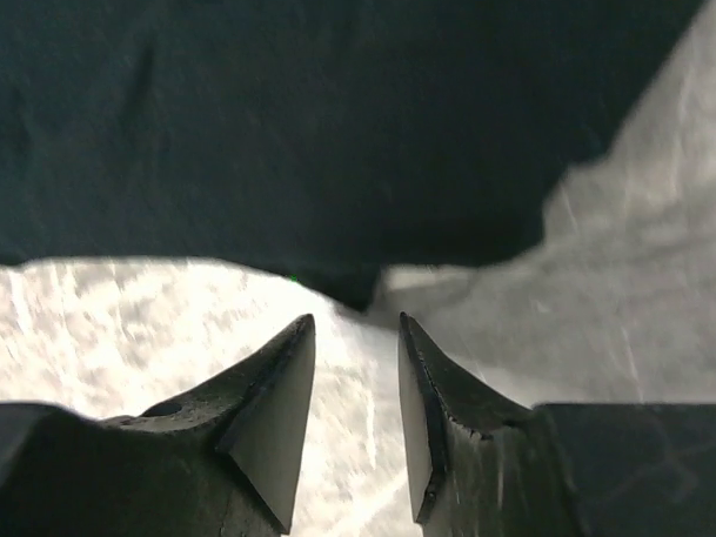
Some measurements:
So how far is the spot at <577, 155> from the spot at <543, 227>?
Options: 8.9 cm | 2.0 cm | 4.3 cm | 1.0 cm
2.0 cm
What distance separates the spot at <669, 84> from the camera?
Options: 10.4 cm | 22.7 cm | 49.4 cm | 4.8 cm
10.4 cm
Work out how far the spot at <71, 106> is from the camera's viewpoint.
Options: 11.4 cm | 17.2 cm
17.2 cm
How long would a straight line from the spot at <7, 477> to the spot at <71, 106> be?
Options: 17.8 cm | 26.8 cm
17.8 cm
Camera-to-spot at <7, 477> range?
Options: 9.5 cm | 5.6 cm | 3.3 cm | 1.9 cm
3.3 cm
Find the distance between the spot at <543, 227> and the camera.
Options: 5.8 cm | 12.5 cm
12.5 cm
